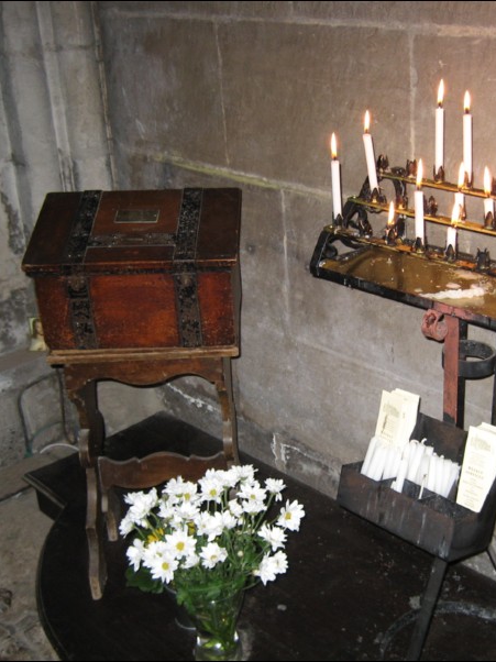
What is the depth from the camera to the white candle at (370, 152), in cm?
211.9
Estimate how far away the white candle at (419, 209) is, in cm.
198.2
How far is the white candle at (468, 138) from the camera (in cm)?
203.3
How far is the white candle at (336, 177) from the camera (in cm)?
215.8
